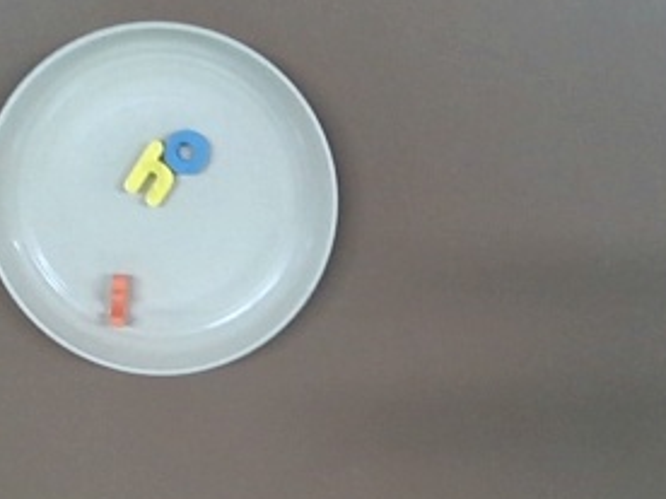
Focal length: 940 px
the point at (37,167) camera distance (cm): 51.9
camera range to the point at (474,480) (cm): 59.9
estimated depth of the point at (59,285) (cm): 53.7
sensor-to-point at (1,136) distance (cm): 49.8
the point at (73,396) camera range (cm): 56.0
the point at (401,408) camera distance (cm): 58.4
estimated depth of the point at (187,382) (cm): 56.6
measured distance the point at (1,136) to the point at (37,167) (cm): 3.0
